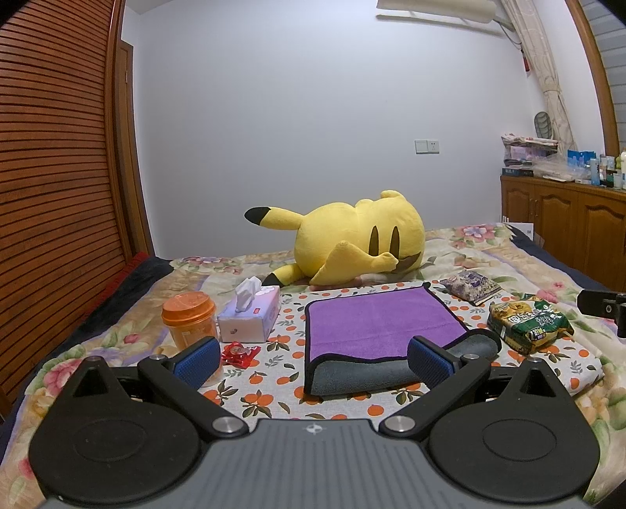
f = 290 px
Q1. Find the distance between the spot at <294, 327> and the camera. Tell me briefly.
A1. From the lens, the spot at <294, 327> is about 578 millimeters away.

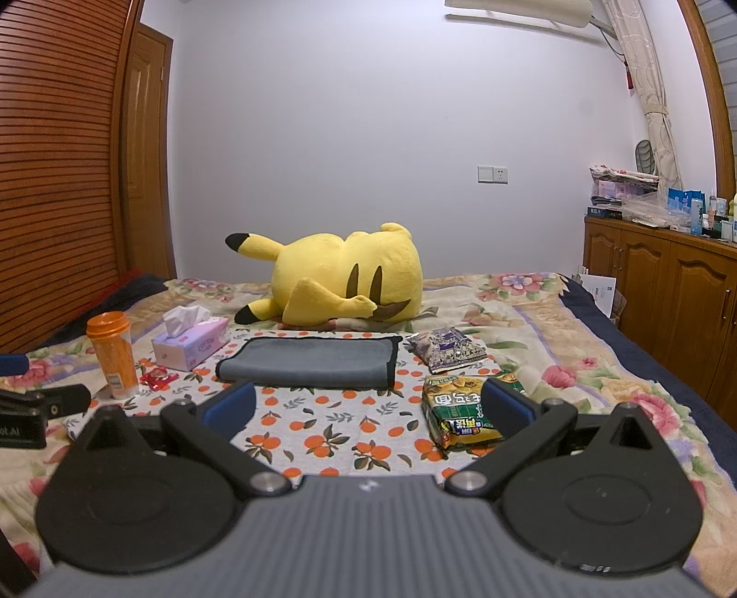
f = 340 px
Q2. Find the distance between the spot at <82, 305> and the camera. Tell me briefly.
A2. From the lens, the spot at <82, 305> is about 770 millimeters away.

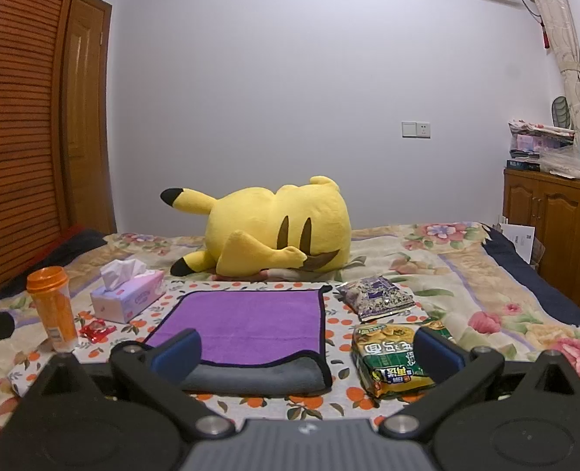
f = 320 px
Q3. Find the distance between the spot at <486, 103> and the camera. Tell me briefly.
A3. From the lens, the spot at <486, 103> is about 1586 millimeters away.

